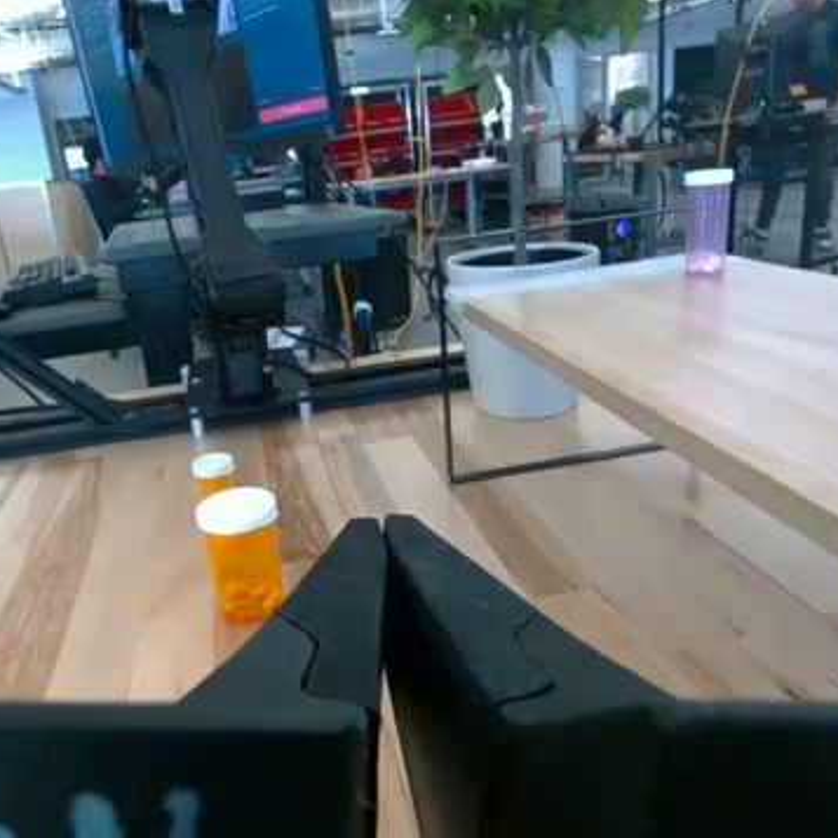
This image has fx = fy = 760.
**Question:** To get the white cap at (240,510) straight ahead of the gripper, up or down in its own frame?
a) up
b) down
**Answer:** b

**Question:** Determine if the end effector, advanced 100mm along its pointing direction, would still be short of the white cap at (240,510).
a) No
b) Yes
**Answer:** b

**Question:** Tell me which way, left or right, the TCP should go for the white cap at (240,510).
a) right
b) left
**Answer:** b

